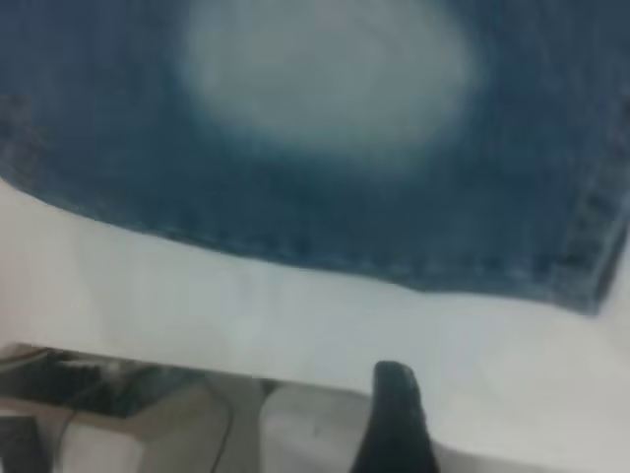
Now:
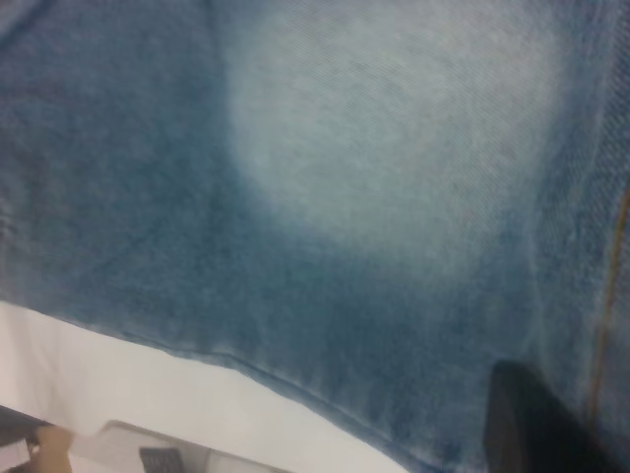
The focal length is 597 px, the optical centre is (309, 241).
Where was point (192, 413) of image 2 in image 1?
[114, 341]
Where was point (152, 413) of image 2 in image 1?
[67, 345]
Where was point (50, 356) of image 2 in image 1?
out of view
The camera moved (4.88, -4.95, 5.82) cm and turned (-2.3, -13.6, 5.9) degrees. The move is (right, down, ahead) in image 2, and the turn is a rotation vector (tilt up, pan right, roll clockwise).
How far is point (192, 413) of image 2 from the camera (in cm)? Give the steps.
In image 1: (114, 341)
Lens distortion: small
With the camera's turn undone = (114, 341) rotated by (2.3, 13.6, -5.9) degrees = (272, 324)
Disparity in y = 324 − 413 = -89 px
Pixels from centre = 324 − 241 = 83 px
Depth = (focal length × move down − pixels from centre × move ahead) / disparity = (597 × (-4.95) − 83 × 5.82) / (-89) = (-2955.15 − 483.06) / (-89) = -3438.21 / (-89) = 38.6 cm
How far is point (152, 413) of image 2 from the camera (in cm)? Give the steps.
In image 1: (67, 345)
Lens distortion: small
With the camera's turn undone = (67, 345) rotated by (2.3, 13.6, -5.9) degrees = (231, 330)
Disparity in y = 330 − 413 = -83 px
Pixels from centre = 330 − 241 = 89 px
Depth = (focal length × move down − pixels from centre × move ahead) / disparity = (597 × (-4.95) − 89 × 5.82) / (-83) = (-2955.15 − 517.98) / (-83) = -3473.13 / (-83) = 41.8 cm
